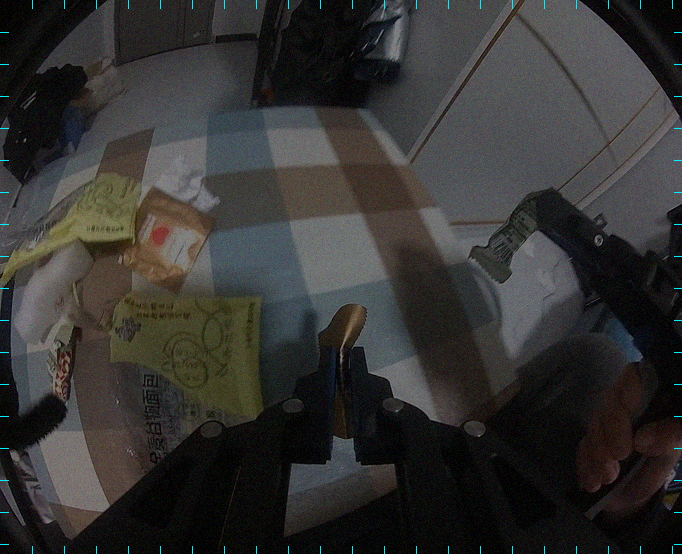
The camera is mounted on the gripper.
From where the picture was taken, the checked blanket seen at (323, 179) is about 8.7 inches away.
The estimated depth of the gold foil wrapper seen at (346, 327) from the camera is 4.6 inches.
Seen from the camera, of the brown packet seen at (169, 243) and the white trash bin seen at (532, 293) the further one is the white trash bin.
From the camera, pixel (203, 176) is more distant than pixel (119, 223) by 2.8 inches.
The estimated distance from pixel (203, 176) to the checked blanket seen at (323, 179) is 4.2 inches.
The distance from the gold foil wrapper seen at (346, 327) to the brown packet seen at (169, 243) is 5.3 inches.
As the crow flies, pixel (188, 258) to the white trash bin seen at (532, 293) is 46.7 inches.
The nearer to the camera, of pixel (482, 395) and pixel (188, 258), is pixel (188, 258).
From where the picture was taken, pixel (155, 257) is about 5.8 inches away.
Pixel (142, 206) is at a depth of 5.6 inches.
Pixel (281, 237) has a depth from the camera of 7.4 inches.
